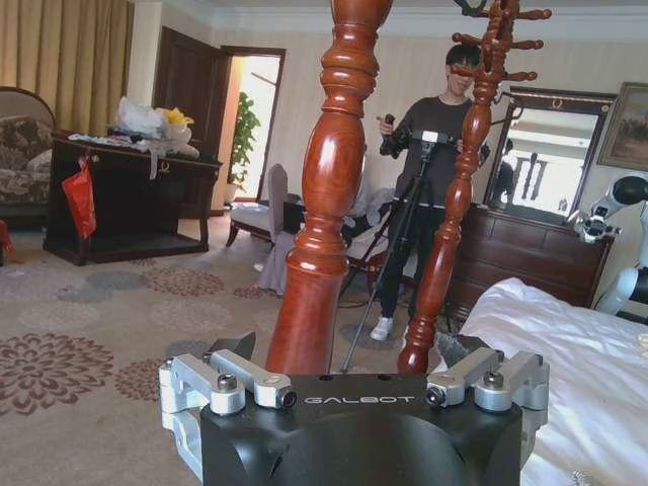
Distance (the spot at (34, 149), the red wooden coat stand at (326, 203)) = 3.9 m
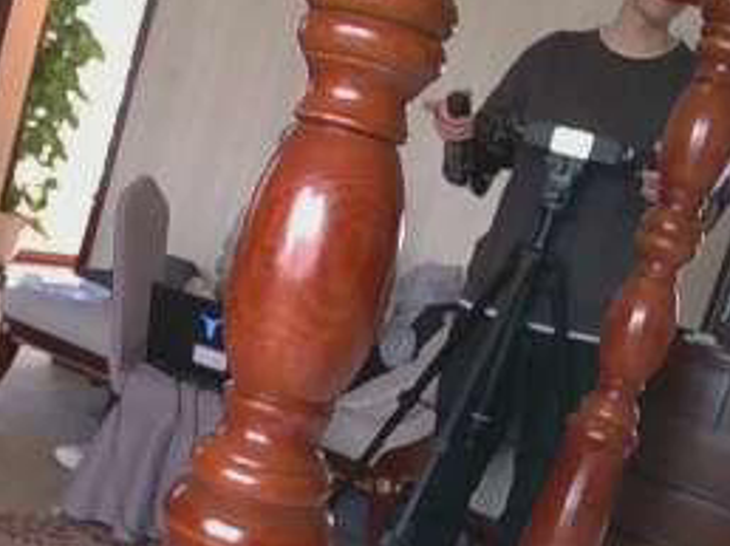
Distance (the spot at (58, 168), the spot at (459, 425)) = 3.9 m
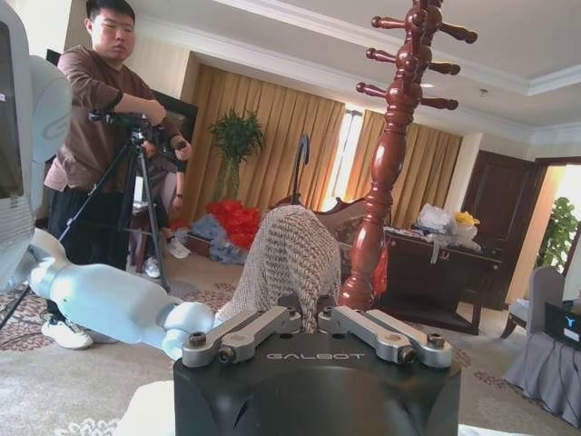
Distance (the spot at (492, 88), the spot at (556, 193)) = 2.0 m
